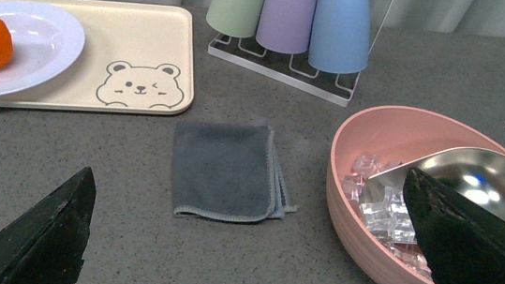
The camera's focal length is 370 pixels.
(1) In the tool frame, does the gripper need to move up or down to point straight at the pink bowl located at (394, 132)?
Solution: Down
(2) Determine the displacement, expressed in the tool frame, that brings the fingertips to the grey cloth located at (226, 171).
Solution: 0.8cm right, then 21.1cm down, then 23.6cm forward
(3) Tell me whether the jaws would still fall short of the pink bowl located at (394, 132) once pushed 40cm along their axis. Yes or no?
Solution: No
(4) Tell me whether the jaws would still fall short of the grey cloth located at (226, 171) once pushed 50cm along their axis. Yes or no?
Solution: No
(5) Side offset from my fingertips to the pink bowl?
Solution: 19.0cm right
